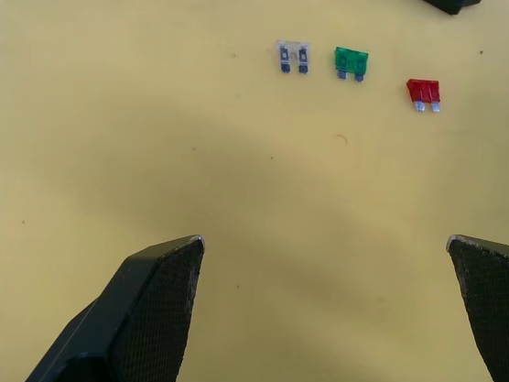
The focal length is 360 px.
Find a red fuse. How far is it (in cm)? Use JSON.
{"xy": [424, 91], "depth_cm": 19.5}
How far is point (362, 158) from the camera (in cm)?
17.7
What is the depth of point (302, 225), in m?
0.153
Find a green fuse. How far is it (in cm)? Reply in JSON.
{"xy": [351, 61], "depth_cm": 19.4}
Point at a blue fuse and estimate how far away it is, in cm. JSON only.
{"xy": [291, 50], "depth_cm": 19.6}
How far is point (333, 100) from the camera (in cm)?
19.0
